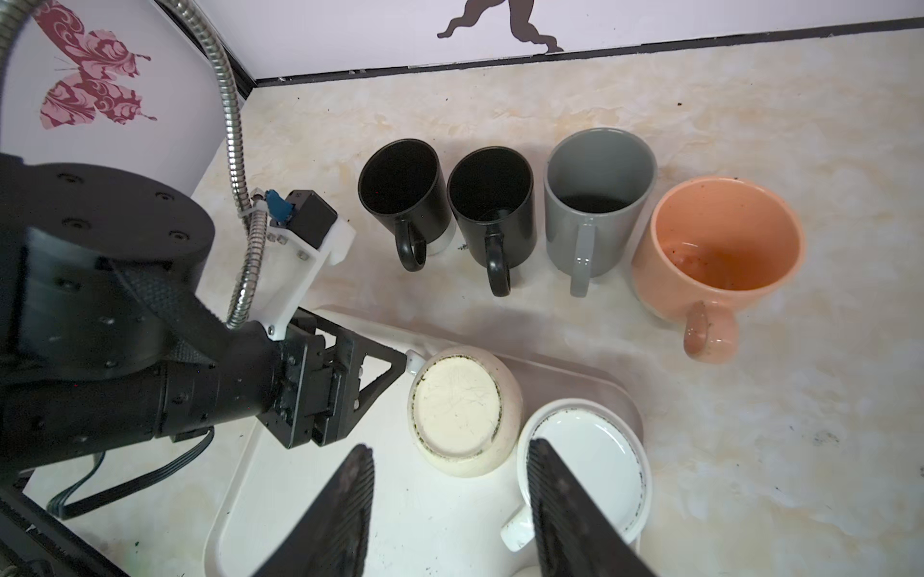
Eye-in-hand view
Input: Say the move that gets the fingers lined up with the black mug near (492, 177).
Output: right: 0.05 meters / up: 0.02 meters
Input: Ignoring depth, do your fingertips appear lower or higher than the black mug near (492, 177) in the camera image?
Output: lower
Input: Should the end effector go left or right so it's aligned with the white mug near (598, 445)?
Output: right
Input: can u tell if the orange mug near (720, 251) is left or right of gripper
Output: right
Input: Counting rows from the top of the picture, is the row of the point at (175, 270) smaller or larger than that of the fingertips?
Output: smaller
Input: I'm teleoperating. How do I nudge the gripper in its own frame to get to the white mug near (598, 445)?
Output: right: 0.10 meters / down: 0.10 meters / forward: 0.08 meters
